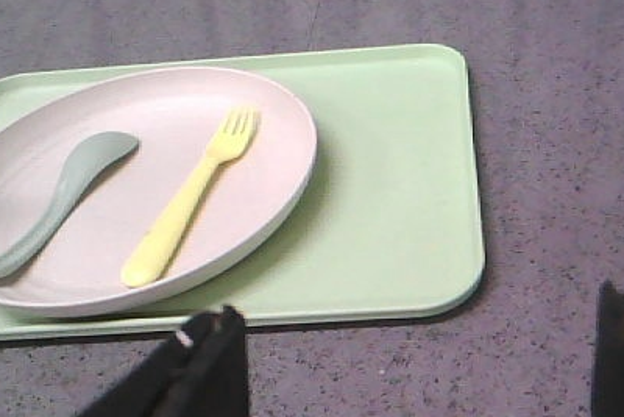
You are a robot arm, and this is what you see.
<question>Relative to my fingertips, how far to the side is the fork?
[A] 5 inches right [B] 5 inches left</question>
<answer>[B] 5 inches left</answer>
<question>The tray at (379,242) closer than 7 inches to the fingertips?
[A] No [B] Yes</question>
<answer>[A] No</answer>
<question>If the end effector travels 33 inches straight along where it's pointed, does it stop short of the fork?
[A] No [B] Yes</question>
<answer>[A] No</answer>
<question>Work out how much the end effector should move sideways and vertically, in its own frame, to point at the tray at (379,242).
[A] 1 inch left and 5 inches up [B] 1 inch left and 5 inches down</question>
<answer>[B] 1 inch left and 5 inches down</answer>
